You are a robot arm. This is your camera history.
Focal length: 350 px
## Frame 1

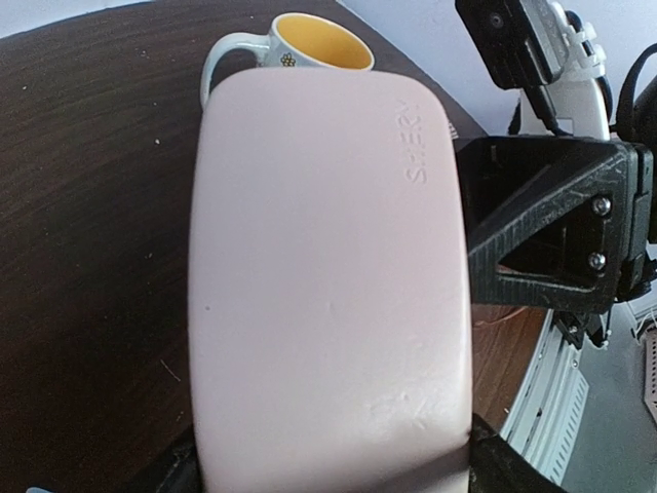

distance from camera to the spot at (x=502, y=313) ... 35 cm
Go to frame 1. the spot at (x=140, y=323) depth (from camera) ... 20 cm
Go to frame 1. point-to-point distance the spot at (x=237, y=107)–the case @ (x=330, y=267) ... 5 cm
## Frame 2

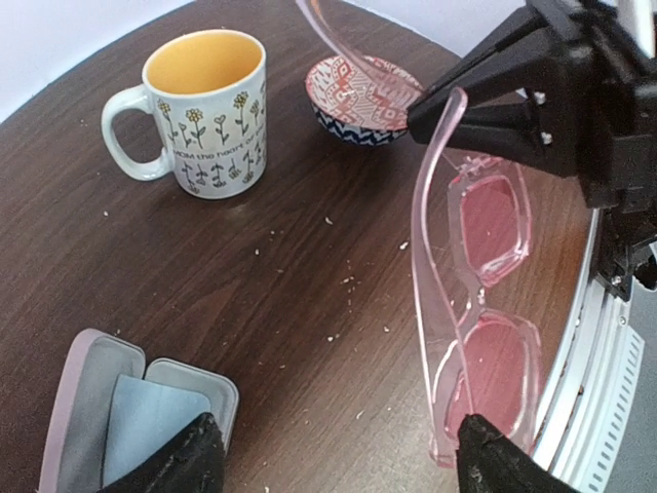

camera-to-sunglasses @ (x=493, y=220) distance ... 15 cm
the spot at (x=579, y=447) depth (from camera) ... 23 cm
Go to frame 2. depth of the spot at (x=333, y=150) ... 33 cm
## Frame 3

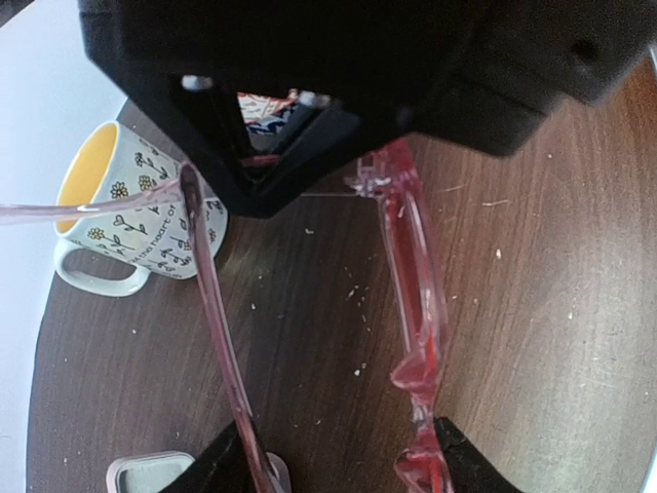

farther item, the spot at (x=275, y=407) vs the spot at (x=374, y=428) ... the spot at (x=275, y=407)
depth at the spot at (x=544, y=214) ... 18 cm
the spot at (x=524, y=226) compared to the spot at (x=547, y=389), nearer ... the spot at (x=547, y=389)
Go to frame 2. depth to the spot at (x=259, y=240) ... 28 cm
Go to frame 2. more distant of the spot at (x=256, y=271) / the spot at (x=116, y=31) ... the spot at (x=116, y=31)
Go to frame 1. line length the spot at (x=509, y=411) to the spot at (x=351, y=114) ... 33 cm
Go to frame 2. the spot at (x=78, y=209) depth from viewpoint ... 27 cm
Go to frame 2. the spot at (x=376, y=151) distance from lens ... 34 cm
